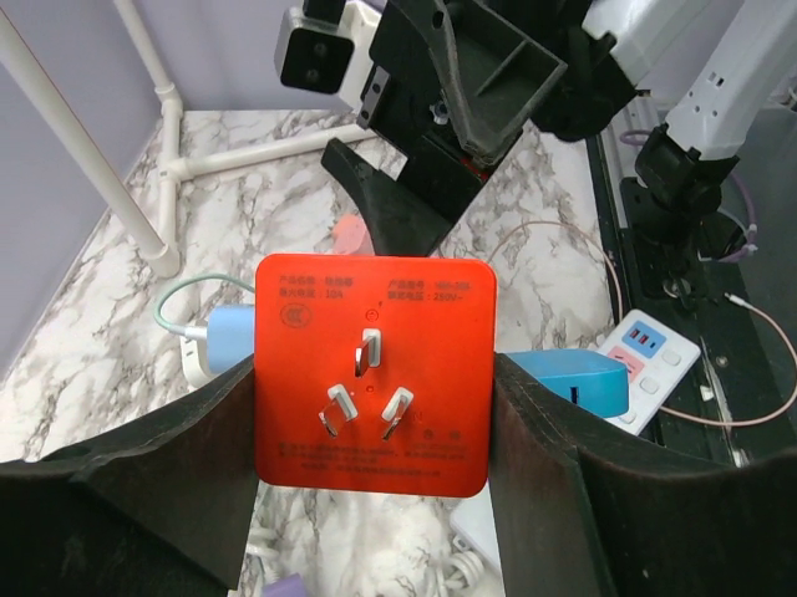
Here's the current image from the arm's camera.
| object width the red cube socket | 6 centimeters |
